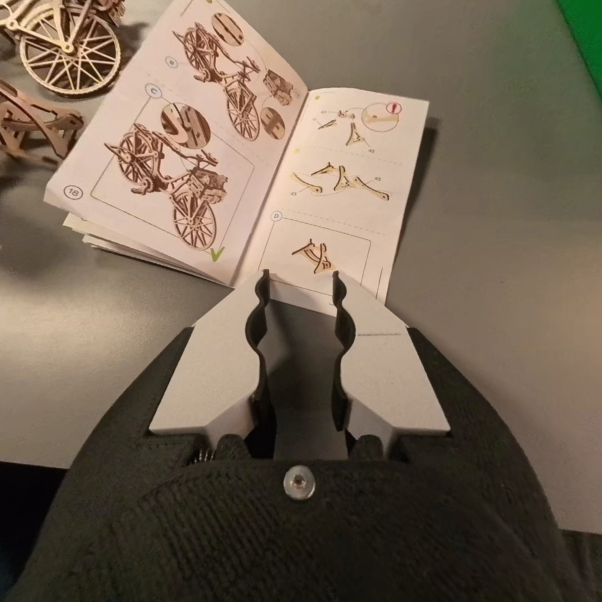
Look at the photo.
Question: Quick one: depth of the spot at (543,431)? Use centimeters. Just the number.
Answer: 13.1

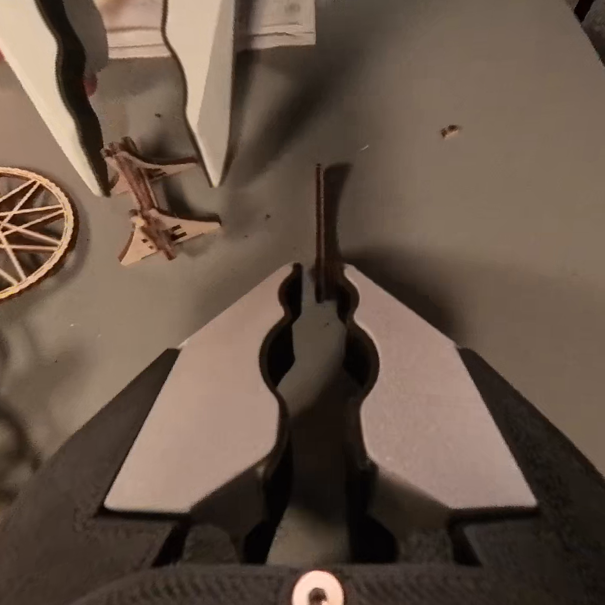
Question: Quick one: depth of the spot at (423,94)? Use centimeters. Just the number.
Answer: 18.1

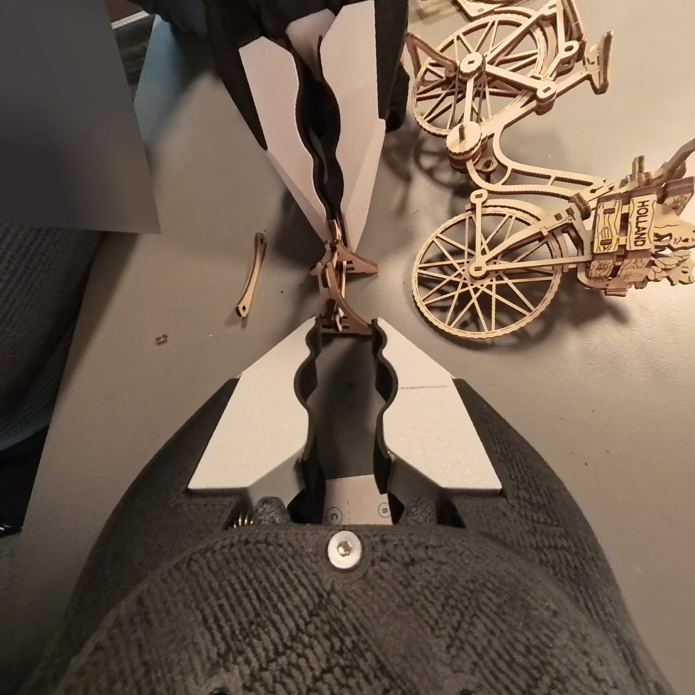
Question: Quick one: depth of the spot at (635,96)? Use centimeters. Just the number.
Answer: 16.8

